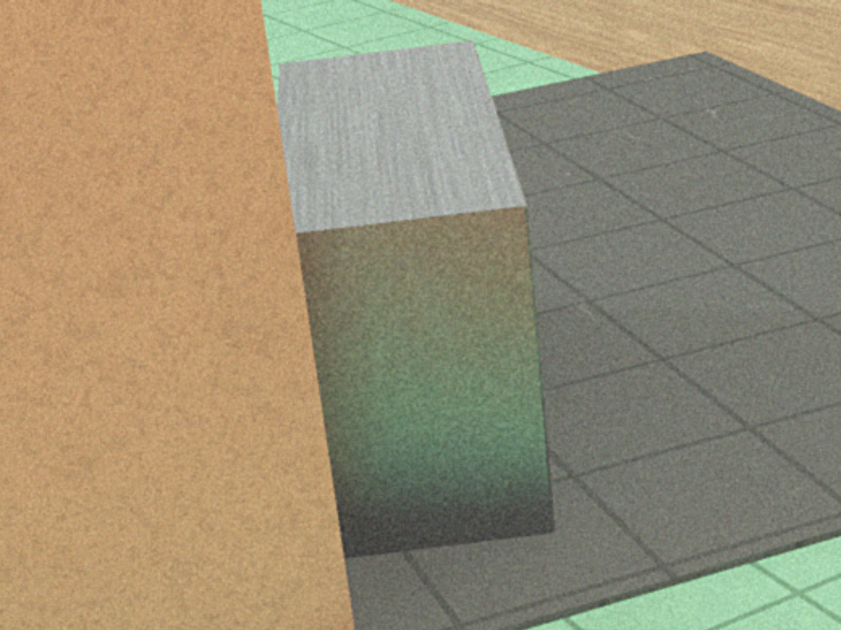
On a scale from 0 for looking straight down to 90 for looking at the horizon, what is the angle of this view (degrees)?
67

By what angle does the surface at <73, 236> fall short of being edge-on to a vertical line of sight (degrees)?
0

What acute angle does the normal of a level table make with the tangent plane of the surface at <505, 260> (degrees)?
0

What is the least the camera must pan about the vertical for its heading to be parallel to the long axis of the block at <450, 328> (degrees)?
1

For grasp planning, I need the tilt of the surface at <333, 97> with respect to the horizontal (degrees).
0

